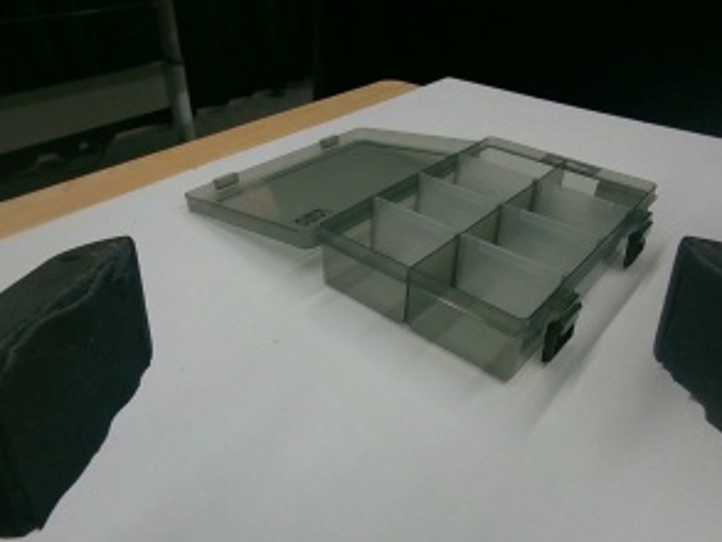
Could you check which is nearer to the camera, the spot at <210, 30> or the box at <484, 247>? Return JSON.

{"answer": "box at <484, 247>"}

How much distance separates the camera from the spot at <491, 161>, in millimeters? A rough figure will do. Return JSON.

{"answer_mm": 419}

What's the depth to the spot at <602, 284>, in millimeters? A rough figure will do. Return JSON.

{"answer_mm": 336}

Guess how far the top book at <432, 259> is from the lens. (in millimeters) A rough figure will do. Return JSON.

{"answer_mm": null}

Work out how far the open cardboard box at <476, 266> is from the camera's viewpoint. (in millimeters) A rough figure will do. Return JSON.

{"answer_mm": null}

